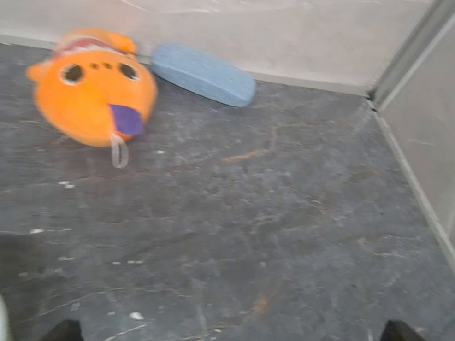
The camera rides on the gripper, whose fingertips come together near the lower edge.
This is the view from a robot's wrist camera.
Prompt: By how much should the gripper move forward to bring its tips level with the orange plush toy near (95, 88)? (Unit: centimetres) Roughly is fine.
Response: 23 centimetres.

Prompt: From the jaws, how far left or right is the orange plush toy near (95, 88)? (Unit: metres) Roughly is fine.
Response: Left 0.14 metres.

